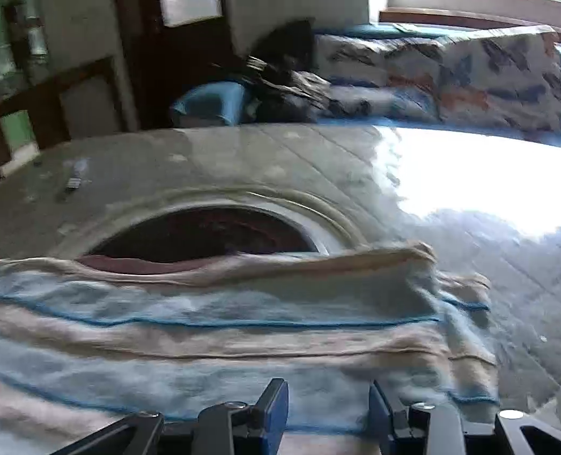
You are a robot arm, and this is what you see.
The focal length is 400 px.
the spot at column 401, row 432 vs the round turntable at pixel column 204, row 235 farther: The round turntable at pixel column 204, row 235.
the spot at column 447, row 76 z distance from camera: 152.0 centimeters.
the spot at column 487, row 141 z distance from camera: 42.5 centimeters.
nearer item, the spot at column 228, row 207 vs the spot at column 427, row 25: The spot at column 228, row 207.
